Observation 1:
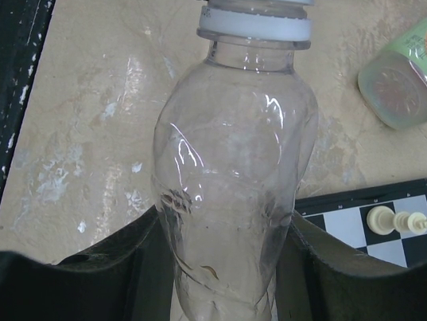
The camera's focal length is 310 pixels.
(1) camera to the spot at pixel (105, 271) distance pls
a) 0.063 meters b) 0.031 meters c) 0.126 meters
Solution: a
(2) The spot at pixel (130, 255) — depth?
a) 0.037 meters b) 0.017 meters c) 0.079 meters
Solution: c
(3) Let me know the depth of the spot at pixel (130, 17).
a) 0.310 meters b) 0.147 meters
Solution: a
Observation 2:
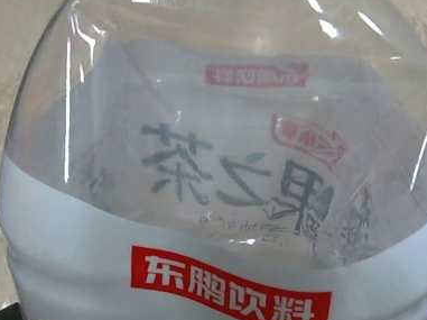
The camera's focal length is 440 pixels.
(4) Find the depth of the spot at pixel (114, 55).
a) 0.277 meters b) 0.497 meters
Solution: a
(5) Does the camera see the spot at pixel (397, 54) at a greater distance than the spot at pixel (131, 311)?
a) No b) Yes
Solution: b
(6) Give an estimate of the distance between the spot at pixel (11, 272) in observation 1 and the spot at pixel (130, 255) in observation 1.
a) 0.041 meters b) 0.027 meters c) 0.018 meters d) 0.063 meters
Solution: a
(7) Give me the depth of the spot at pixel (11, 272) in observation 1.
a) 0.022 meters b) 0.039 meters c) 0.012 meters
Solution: b
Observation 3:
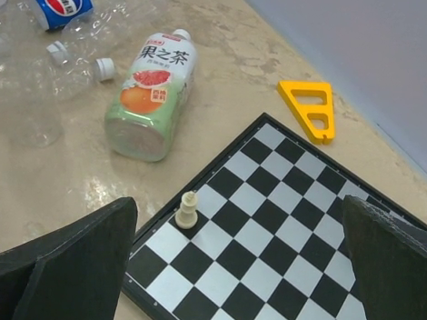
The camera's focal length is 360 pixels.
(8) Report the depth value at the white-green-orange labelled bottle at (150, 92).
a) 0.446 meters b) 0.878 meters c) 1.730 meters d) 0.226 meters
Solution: a
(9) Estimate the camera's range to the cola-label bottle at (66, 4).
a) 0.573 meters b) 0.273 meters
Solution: a
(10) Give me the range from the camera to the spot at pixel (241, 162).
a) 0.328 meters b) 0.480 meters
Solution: b
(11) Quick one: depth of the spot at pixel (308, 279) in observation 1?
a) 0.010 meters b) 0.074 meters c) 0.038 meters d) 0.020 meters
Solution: b
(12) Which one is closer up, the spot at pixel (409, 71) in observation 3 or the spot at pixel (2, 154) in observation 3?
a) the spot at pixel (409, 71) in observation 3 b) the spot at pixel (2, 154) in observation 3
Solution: b
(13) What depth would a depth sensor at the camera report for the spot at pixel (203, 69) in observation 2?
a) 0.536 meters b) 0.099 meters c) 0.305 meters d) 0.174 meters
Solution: c
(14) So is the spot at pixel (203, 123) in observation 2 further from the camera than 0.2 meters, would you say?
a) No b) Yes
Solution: b
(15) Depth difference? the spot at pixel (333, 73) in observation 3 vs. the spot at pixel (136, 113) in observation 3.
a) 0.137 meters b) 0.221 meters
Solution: b
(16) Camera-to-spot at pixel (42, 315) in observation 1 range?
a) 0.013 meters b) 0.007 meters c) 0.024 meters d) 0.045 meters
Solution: d
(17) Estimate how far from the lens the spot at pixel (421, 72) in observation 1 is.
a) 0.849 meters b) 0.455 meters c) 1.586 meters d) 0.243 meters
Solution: d
